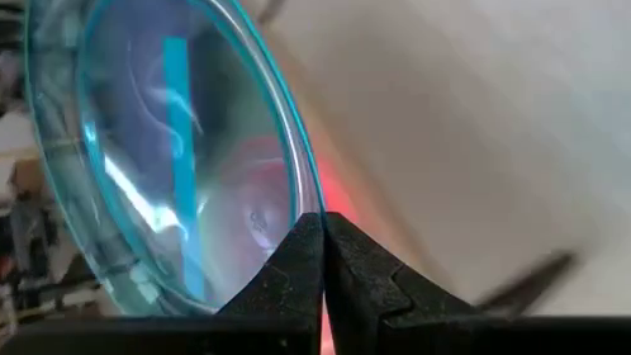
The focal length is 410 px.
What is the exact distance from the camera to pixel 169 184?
0.162 metres

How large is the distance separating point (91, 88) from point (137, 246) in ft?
0.234

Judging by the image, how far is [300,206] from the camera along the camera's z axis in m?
0.124

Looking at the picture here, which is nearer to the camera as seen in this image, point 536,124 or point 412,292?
point 412,292

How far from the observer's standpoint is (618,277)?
257 mm

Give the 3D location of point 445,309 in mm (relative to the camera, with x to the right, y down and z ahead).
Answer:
(18, 19, 60)

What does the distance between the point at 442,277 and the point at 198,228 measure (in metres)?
0.249

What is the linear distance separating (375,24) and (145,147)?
26.6 cm

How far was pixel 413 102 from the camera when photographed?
346mm

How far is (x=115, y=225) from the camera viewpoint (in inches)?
6.93

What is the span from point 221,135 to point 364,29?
270 mm

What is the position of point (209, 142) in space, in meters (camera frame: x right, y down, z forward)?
(-0.039, -0.013, 0.150)

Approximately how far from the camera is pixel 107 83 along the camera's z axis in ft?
0.544

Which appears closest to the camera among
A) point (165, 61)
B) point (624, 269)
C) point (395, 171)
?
point (165, 61)

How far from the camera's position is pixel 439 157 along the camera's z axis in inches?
13.23

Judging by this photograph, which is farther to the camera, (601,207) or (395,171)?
(395,171)

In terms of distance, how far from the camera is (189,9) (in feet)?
0.453

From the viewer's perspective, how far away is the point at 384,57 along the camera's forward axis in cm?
36.2

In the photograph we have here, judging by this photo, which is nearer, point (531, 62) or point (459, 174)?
point (531, 62)

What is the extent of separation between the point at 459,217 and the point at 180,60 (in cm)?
25.5

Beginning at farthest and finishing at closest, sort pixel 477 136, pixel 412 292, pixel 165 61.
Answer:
pixel 477 136 > pixel 165 61 > pixel 412 292

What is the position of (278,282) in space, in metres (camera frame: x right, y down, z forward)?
(-0.006, 0.017, 0.067)

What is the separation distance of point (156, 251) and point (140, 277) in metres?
0.014
